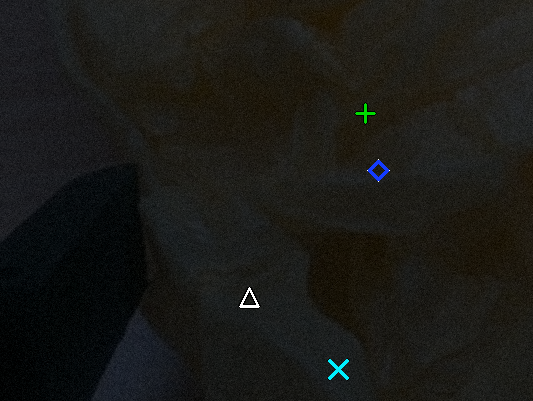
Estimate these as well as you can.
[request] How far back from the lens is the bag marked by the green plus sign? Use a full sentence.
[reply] The distance from the camera to the bag marked by the green plus sign is 8.7 centimeters.
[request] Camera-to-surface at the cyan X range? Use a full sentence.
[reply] The z-distance from the camera to the surface at the cyan X is 7.3 centimeters.
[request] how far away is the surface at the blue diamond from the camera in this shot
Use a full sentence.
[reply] The distance between the camera and the surface at the blue diamond comes out to 8.6 centimeters.
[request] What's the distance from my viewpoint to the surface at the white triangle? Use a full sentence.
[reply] Measured from the camera, the surface at the white triangle is 7.7 centimeters away.
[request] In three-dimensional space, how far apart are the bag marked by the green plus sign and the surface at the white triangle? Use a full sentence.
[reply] Going straight from the bag marked by the green plus sign to the surface at the white triangle covers 3.4 centimeters.
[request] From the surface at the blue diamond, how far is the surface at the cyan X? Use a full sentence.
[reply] Taking depth into account, the surface at the blue diamond and the surface at the cyan X are 3.1 centimeters apart.
